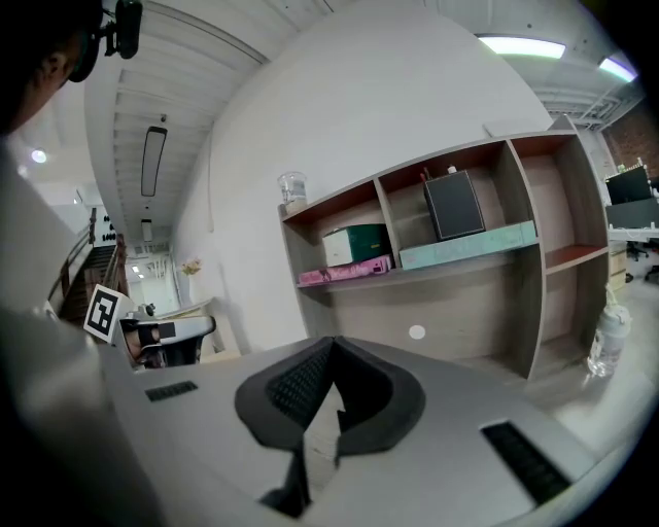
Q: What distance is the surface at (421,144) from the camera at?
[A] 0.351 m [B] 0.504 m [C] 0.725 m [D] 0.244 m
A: A
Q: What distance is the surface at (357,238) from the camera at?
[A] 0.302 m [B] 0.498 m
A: A
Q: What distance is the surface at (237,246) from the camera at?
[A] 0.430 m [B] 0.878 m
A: B
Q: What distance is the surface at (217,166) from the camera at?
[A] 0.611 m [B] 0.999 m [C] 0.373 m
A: B
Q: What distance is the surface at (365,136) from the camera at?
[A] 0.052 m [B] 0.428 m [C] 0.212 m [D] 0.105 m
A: B
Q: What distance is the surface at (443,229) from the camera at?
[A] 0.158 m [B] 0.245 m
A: B
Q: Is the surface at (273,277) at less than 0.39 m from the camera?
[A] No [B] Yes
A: A
